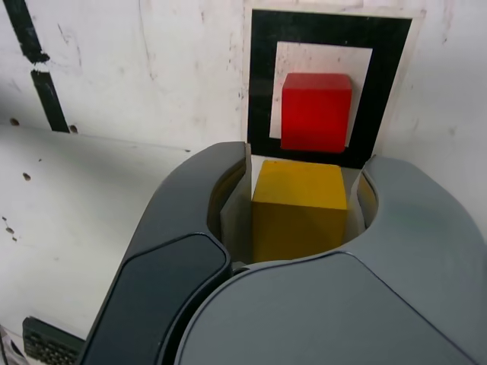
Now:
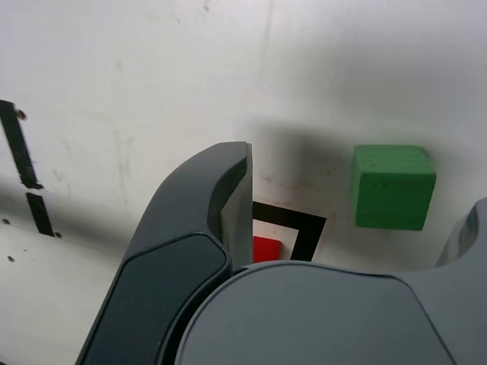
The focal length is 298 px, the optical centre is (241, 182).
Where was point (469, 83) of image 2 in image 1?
out of view
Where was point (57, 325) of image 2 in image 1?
[83, 260]
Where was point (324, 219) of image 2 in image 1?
[409, 21]
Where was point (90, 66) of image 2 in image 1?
out of view
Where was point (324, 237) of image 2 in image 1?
[408, 55]
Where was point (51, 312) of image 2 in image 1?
[75, 243]
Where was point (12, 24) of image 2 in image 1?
out of view
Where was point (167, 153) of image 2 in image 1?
out of view
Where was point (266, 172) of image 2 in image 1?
out of view
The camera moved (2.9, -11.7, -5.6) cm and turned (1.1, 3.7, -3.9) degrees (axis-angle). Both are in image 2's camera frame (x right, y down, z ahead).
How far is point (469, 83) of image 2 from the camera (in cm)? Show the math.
In image 1: out of view, so can't triangulate
Depth ~ 16.8 cm
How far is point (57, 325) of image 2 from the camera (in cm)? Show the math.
In image 1: (83, 260)
Lens distortion: small
Corrected for the turn = (83, 260) rotated by (-1.1, -3.7, 3.9) degrees = (51, 257)
Parallax in y = 257 - 325 = -68 px
Pixels from centre = 257 - 182 = 75 px
Depth = (focal length * move down - pixels from centre * move ahead) / parallax = (298 * (-11.7) - 75 * (-5.6)) / (-68) = (-3486.6 - (-420)) / (-68) = -3066.6 / (-68) = 45.1 cm
